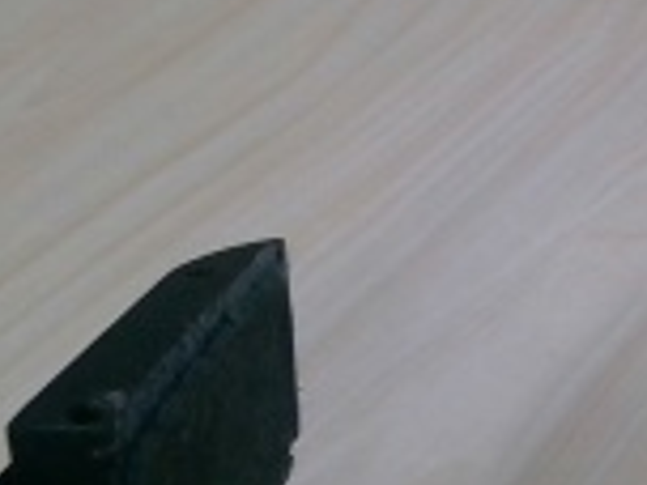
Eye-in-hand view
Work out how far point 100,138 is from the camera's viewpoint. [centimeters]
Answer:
31.2 centimeters.
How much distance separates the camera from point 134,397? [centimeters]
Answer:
7.2 centimeters.
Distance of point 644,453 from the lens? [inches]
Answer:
9.0 inches.
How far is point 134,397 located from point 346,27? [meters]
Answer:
0.270 meters.
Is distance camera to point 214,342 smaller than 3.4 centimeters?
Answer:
No.
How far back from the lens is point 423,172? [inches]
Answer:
11.4 inches.
